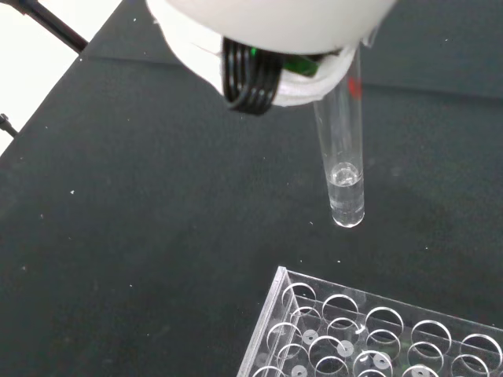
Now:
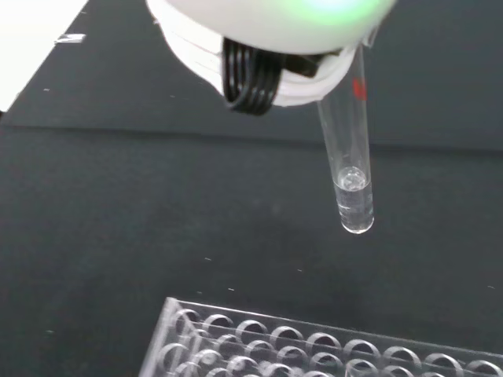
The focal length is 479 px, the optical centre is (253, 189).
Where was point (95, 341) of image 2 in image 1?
[182, 302]
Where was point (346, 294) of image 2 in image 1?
[489, 283]
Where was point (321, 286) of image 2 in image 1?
[455, 270]
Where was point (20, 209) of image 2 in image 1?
[102, 148]
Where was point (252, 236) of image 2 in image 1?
[367, 201]
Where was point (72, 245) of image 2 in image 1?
[158, 193]
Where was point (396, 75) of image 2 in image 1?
out of view
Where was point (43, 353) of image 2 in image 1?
[124, 310]
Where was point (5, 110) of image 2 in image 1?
[89, 41]
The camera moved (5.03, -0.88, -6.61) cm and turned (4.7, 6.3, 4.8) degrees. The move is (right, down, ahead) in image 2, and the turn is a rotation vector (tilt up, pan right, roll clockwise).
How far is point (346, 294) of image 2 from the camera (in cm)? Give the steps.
Same point in image 1: (489, 283)
Lens distortion: small
With the camera's turn undone = (489, 283) rotated by (-4.7, -6.3, -4.8) degrees = (438, 302)
Disparity in x = 438 - 346 = 92 px
Pixels from centre = 438 - 253 = 185 px
Depth = (focal length · move right - pixels from centre · move ahead) / disparity = (479 · 5.03 - 185 · (-6.61)) / 92 = (2409.37 - (-1222.85)) / 92 = 3632.22 / 92 = 39.5 cm
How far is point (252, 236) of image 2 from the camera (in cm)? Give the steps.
Same point in image 1: (367, 201)
Lens distortion: small
With the camera's turn undone = (367, 201) rotated by (-4.7, -6.3, -4.8) degrees = (315, 233)
Disparity in x = 315 - 252 = 63 px
Pixels from centre = 315 - 253 = 62 px
Depth = (focal length · move right - pixels from centre · move ahead) / disparity = (479 · 5.03 - 62 · (-6.61)) / 63 = (2409.37 - (-409.82)) / 63 = 2819.19 / 63 = 44.7 cm
